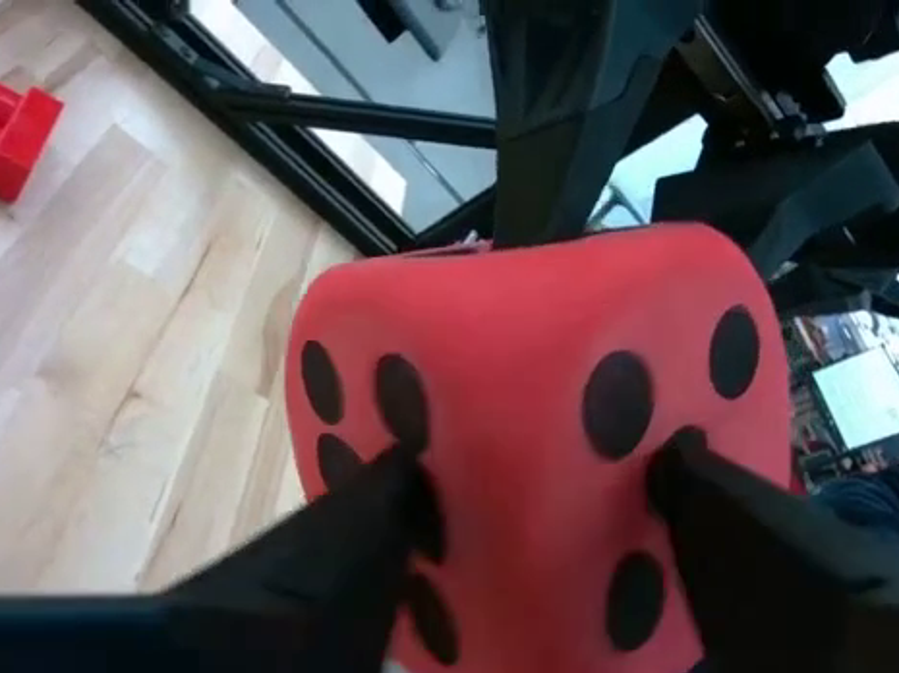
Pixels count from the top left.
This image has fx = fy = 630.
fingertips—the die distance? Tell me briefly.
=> I estimate 3.0 centimetres.
